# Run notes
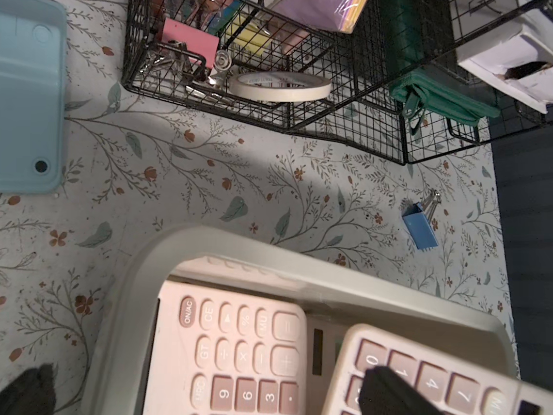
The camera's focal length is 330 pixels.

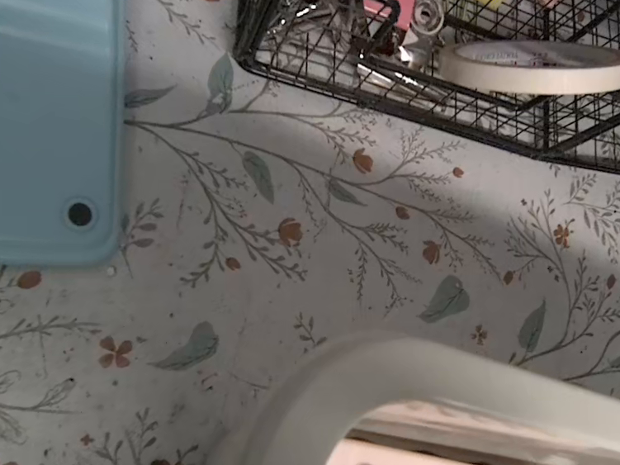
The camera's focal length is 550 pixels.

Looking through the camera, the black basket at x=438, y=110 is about 30.0 centimetres away.
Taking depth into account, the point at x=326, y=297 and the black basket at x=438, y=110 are 11.6 centimetres apart.
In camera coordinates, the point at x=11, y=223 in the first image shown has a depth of 19.0 centimetres.
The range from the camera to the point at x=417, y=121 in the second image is 29.2 centimetres.
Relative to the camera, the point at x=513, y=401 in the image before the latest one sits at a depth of 21.2 centimetres.
